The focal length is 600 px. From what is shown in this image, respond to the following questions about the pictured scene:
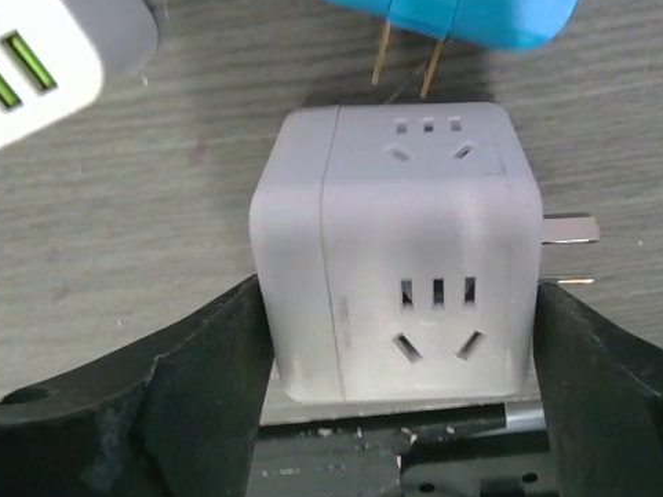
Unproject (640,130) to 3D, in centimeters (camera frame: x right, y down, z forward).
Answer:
(8.5, -3.3, 15.3)

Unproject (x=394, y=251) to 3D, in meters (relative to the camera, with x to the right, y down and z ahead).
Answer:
(0.013, 0.000, 0.118)

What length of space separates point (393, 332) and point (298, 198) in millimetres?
36

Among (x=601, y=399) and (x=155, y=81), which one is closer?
(x=601, y=399)

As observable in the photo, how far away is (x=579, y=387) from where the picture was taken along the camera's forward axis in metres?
0.102

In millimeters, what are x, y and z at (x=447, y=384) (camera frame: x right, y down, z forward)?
(27, 31, 135)

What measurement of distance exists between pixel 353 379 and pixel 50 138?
0.355 ft

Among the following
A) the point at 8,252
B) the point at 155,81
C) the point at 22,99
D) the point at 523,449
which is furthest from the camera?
the point at 523,449

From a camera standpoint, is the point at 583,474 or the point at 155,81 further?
the point at 155,81

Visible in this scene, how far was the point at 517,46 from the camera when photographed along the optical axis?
0.129m

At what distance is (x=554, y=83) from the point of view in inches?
5.87

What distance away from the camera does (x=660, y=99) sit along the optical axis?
148 millimetres

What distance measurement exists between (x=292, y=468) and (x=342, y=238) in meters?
0.157

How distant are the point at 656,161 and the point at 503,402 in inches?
4.14

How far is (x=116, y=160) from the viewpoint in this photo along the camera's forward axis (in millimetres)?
176

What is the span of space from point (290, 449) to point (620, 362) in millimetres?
175

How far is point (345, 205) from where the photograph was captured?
11.6 centimetres

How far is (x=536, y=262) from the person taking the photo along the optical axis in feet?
0.386

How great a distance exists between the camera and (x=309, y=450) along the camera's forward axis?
0.783ft

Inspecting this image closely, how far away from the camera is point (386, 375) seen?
0.135 m

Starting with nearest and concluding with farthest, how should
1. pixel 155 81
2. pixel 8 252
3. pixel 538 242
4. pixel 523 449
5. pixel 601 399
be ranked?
pixel 601 399 < pixel 538 242 < pixel 155 81 < pixel 8 252 < pixel 523 449

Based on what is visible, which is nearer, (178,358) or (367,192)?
(178,358)

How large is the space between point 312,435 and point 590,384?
15.4cm
